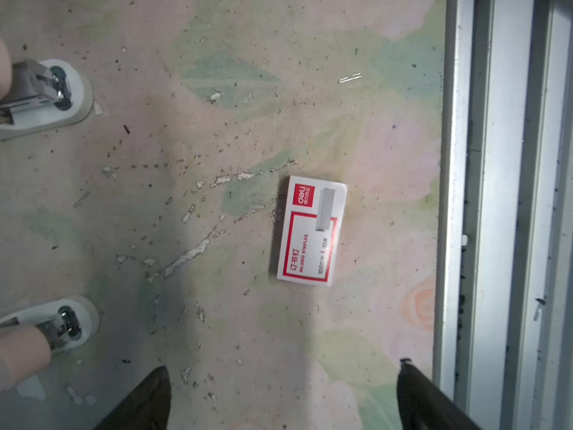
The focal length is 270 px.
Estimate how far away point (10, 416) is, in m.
0.170
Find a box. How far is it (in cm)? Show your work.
Pixel: (314, 208)
Edges: (283, 227), (339, 236)
Size in the image = √((339 - 283)² + (236 - 227)²) = 57 px
Physical size ≈ 2.9 cm
Distance from the camera = focal length · physical size / size in the image = 270 · 2.9 / 57 = 13.7 cm
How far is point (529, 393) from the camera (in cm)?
16.5
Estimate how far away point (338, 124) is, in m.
0.144
